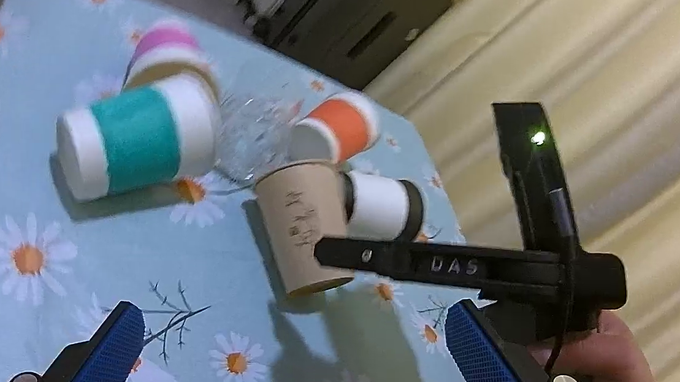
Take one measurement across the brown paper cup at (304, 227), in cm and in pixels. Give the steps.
True size ≈ 5.7 cm
Edge pixels: (268, 237), (345, 217)
Size in the image = √((345 - 268)² + (237 - 217)²) = 80 px
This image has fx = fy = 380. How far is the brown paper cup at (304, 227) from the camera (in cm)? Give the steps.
Depth = focal length · true size / size in the image = 380 · 5.7 / 80 = 27.1 cm
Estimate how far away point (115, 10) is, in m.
0.329
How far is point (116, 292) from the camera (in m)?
0.201
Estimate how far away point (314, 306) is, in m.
0.293
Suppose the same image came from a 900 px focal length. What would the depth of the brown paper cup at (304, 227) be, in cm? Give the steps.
Depth = focal length · true size / size in the image = 900 · 5.7 / 80 = 64.1 cm
